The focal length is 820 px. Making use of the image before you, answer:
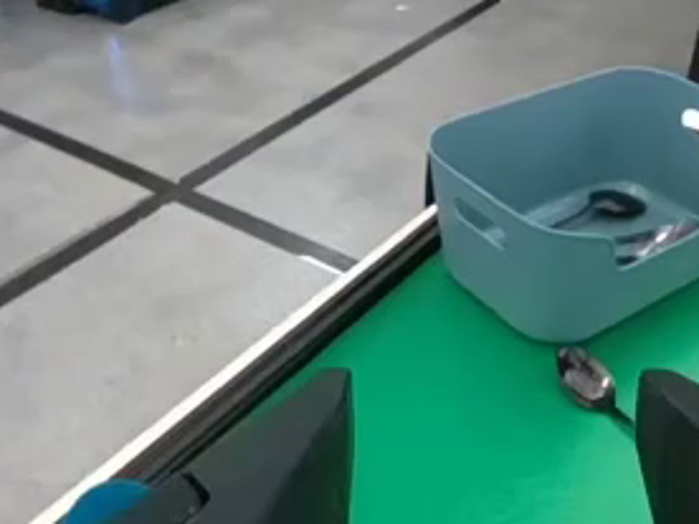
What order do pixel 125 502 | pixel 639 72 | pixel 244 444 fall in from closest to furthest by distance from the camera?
pixel 244 444
pixel 125 502
pixel 639 72

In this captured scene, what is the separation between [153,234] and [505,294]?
1.683 metres

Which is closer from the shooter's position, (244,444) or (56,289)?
(244,444)

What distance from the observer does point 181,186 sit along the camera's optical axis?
2335mm

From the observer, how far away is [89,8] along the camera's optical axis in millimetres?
3316

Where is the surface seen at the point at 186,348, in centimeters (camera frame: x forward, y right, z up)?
(181.5, -34.9, -18.7)

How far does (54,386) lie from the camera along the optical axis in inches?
68.70

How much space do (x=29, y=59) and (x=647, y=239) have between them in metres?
2.799

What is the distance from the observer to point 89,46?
3121 mm

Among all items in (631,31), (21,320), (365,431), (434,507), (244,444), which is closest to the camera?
(244,444)

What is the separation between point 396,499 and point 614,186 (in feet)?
1.343

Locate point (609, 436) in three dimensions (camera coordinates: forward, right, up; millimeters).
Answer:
(536, 174, -117)

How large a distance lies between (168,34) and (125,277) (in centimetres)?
149.1

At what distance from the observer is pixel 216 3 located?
3428 mm

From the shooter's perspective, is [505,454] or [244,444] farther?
[505,454]

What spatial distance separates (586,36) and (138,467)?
2.948 m

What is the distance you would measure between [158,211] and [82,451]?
80.6 centimetres

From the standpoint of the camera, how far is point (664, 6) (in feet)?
10.799

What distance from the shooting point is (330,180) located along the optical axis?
7.614ft

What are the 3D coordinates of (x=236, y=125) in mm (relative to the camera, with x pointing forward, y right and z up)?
(2595, -344, 425)

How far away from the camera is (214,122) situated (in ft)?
8.580

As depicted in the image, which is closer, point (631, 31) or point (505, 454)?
point (505, 454)

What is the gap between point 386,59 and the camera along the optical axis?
9.714 feet
